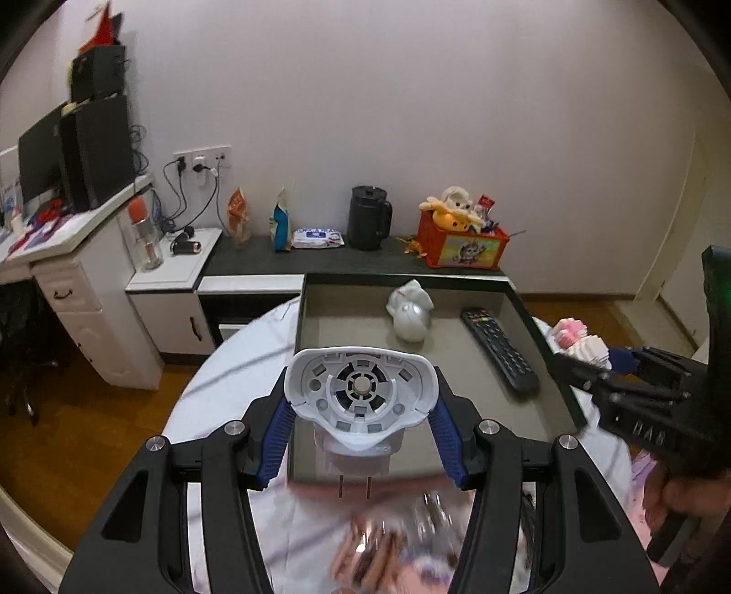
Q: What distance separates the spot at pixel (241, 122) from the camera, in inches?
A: ~32.1 inches
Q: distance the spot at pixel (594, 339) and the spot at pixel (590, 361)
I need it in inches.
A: ~0.9 inches
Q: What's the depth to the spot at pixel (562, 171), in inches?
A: ~41.3 inches
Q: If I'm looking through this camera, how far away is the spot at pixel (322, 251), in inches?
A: ~41.2 inches
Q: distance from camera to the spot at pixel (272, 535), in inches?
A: ~6.3 inches
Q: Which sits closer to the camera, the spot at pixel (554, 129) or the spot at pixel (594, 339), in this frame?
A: The spot at pixel (594, 339)
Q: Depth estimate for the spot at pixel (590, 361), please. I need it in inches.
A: ~5.3 inches
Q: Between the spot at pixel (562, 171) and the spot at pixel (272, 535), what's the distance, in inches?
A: ~65.3 inches
